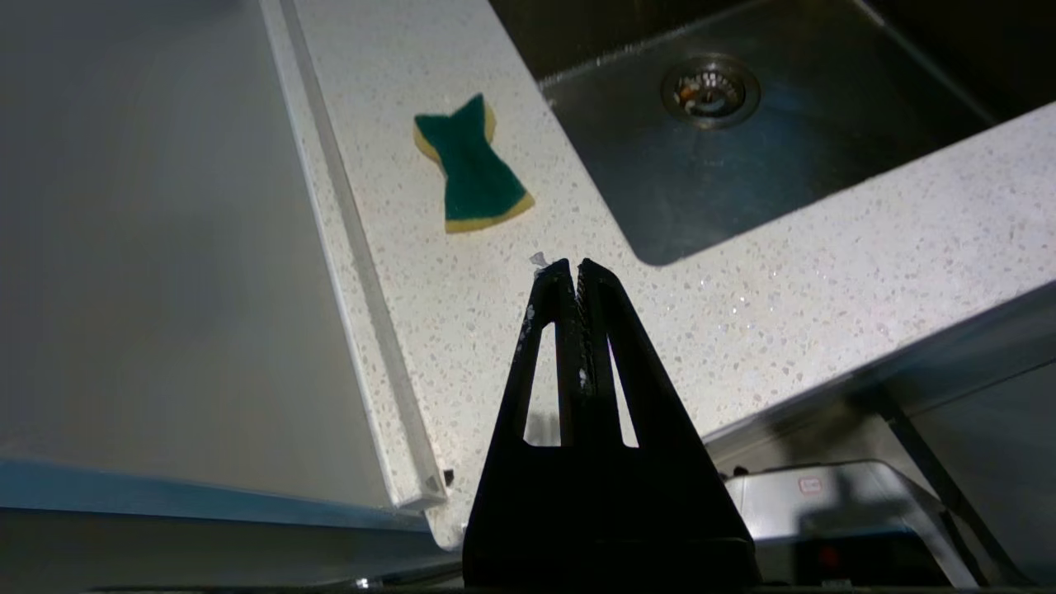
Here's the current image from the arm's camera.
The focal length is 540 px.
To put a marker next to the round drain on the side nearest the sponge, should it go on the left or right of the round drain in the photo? Left
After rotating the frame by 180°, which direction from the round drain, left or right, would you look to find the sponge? Right
